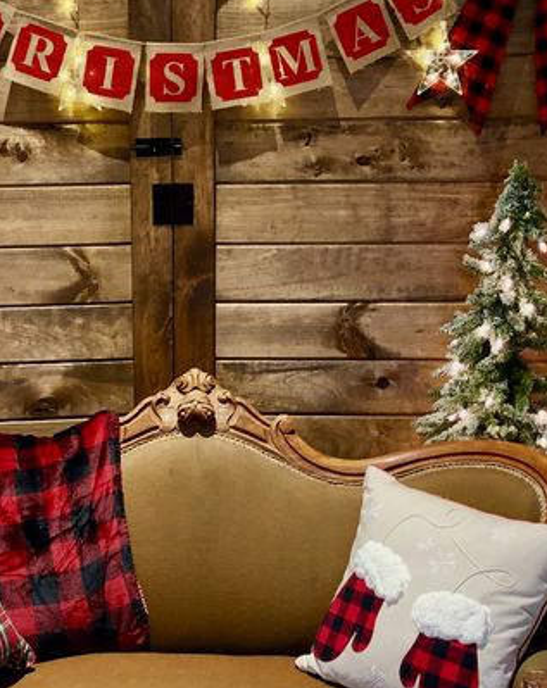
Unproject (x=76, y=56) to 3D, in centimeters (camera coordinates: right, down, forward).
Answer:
(-56, -82, 298)

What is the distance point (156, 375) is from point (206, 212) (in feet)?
1.68

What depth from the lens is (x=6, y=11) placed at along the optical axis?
2942mm

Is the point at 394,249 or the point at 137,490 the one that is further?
the point at 394,249

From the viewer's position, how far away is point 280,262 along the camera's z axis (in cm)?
318

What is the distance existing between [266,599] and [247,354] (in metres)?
0.91

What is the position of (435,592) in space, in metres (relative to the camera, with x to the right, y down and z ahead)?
(0.34, 0.52, 2.27)

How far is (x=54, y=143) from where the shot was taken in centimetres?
306

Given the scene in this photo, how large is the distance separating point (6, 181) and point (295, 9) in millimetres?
977

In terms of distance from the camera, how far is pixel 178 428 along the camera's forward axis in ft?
8.53

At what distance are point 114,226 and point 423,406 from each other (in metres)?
1.08

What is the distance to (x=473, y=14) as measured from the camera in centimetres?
306

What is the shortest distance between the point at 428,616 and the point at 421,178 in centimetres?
142

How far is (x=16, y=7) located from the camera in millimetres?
2993

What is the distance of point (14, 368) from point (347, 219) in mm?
1094

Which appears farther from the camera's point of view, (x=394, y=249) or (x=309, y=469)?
(x=394, y=249)

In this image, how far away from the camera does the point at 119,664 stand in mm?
2404

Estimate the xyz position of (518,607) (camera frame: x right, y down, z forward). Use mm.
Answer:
(499, 543, 2235)

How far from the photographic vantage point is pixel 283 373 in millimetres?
3232

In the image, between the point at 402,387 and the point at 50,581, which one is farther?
the point at 402,387

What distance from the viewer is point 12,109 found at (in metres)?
3.04
